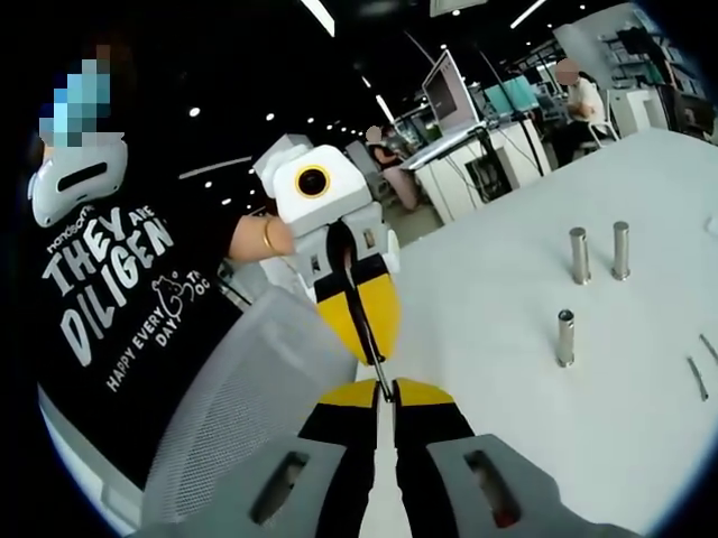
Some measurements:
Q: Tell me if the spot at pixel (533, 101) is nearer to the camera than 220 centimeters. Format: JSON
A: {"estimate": true}
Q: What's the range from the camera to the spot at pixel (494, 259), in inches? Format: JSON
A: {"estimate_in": 13.1}
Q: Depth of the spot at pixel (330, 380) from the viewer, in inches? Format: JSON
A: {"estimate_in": 11.6}
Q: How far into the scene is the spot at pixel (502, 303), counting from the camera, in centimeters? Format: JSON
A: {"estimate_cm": 25.8}
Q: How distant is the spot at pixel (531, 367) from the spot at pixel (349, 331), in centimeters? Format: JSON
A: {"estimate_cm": 16.9}
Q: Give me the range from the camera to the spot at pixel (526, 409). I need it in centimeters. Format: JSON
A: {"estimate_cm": 14.2}
